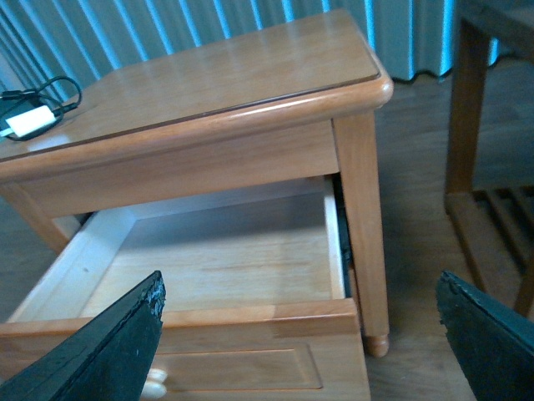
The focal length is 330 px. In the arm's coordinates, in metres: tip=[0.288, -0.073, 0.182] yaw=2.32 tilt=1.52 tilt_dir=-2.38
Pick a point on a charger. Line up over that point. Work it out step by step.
Charger: at (32, 121)
Spot straight below the gripper: below the image
Error right in the image ≈ -0.298 m
Error up in the image ≈ 0.317 m
Image right, in the arm's axes = (cos(yaw), sin(yaw)) = (cos(2.32), sin(2.32)) = (-0.681, 0.732)
Image up, in the arm's axes = (-sin(yaw), cos(yaw)) = (-0.732, -0.681)
Move = error right × image right + error up × image up = -0.298 × (-0.681, 0.732) + 0.317 × (-0.732, -0.681) = (-0.029, -0.434) m
New position = tip + move = (0.288, -0.073) + (-0.029, -0.434) = (0.259, -0.507) m
Length of the move = √((-0.029)² + (-0.434)²) = 0.435 m
Lined up before moving (within 0.02 m)? 0.435 ≥ 0.02, so no
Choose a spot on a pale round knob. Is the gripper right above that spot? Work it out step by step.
Pale round knob: at (154, 387)
Spot straight below the gripper: below the image
Error right in the image ≈ -0.157 m
Error up in the image ≈ 0.079 m
Image right, in the arm's axes = (cos(yaw), sin(yaw)) = (cos(2.32), sin(2.32)) = (-0.681, 0.732)
Image up, in the arm's axes = (-sin(yaw), cos(yaw)) = (-0.732, -0.681)
Move = error right × image right + error up × image up = -0.157 × (-0.681, 0.732) + 0.079 × (-0.732, -0.681) = (0.049, -0.169) m
New position = tip + move = (0.288, -0.073) + (0.049, -0.169) = (0.337, -0.242) m
Length of the move = √(0.049² + (-0.169)²) = 0.176 m
Lined up (within 0.02 m)? 0.176 ≥ 0.02, so no
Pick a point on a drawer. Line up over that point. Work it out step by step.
Drawer: at (251, 316)
Spot straight below the gripper: below the image
Error right in the image ≈ -0.051 m
Error up in the image ≈ 0.083 m
Image right, in the arm's axes = (cos(yaw), sin(yaw)) = (cos(2.32), sin(2.32)) = (-0.681, 0.732)
Image up, in the arm's axes = (-sin(yaw), cos(yaw)) = (-0.732, -0.681)
Move = error right × image right + error up × image up = -0.051 × (-0.681, 0.732) + 0.083 × (-0.732, -0.681) = (-0.026, -0.094) m
New position = tip + move = (0.288, -0.073) + (-0.026, -0.094) = (0.262, -0.167) m
Length of the move = √((-0.026)² + (-0.094)²) = 0.098 m
Lined up before moving (within 0.02 m)? 0.098 ≥ 0.02, so no
